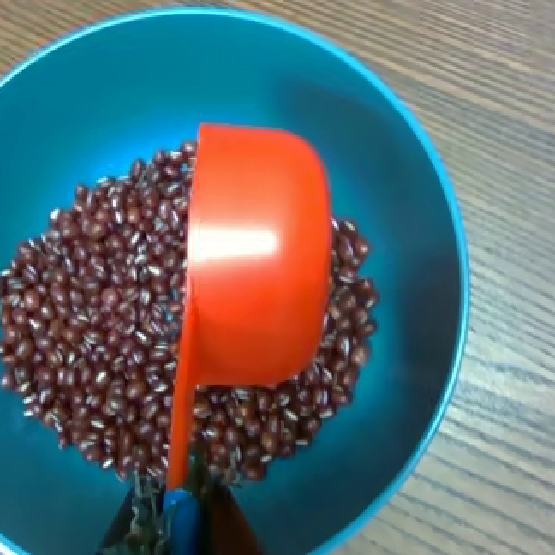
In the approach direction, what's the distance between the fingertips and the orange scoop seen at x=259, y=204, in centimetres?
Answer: Roughly 4 cm ahead of the tips.
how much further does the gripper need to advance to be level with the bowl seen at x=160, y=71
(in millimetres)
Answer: That'd be 130 mm.
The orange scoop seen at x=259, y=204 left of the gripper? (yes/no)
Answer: No.
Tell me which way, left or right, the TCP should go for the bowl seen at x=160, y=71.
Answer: Going by the photo, left.
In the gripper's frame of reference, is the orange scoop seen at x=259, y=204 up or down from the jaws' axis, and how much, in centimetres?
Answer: Move 4 cm up.
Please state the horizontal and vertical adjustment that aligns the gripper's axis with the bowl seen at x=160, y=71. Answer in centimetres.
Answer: Shift 1 cm left and 7 cm up.
